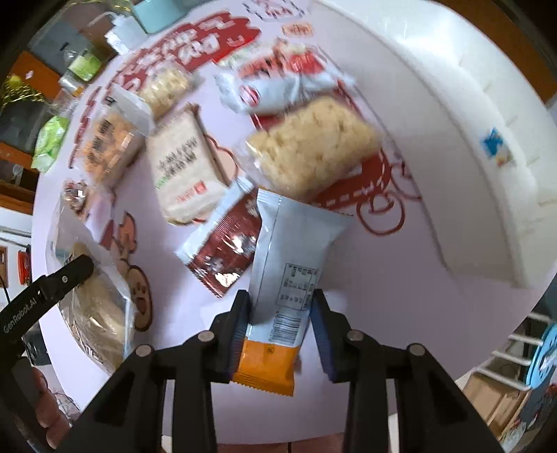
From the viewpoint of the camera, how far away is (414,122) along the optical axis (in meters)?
0.148

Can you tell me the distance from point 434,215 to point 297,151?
118 millimetres

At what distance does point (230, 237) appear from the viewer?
14.9 cm

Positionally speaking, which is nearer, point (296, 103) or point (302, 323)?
point (302, 323)

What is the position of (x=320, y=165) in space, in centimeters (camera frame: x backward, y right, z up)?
(-12.8, 2.6, 4.7)

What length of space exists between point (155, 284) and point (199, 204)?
3.44 inches

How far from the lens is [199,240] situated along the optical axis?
0.507ft

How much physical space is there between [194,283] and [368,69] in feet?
0.912

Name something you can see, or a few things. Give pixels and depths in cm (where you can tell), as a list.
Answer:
- beige cracker pack (185, 164): 16.3 cm
- white bin (453, 132)
- puffed rice cake (313, 146): 13.0 cm
- white-and-orange packet (289, 272): 11.2 cm
- dark red sachet (226, 254): 15.1 cm

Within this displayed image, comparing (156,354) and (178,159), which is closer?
(156,354)

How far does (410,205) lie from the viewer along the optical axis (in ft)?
0.473

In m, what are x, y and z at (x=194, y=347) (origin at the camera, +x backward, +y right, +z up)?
(-0.068, -0.032, -0.040)

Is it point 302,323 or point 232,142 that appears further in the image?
point 232,142

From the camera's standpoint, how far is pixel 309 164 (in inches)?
5.07

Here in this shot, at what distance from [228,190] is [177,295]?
100mm

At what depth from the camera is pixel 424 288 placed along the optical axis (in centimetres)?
13.5

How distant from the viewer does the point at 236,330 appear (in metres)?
0.083

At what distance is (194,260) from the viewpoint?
0.514ft
